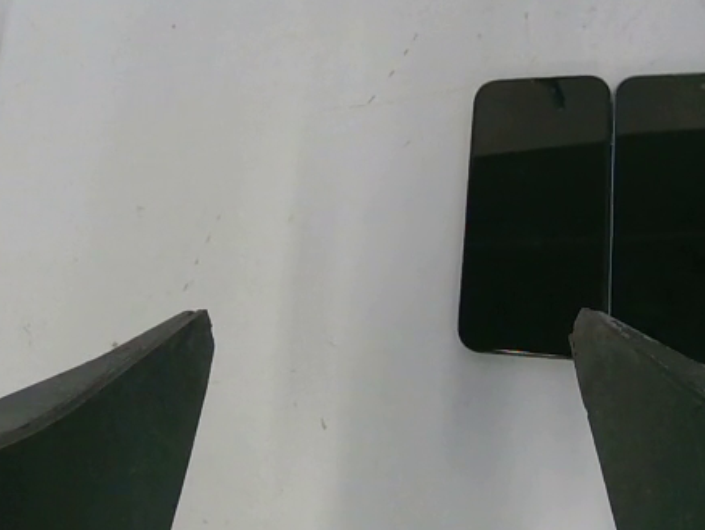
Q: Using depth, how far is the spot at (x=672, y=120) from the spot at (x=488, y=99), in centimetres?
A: Approximately 9 cm.
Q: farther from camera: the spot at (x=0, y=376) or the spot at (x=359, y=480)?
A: The spot at (x=0, y=376).
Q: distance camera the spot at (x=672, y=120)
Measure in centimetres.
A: Approximately 30 cm.
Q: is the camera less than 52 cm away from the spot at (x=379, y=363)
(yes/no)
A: Yes.
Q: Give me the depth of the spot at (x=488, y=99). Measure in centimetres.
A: Approximately 34 cm.
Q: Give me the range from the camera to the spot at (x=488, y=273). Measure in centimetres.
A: Approximately 31 cm.
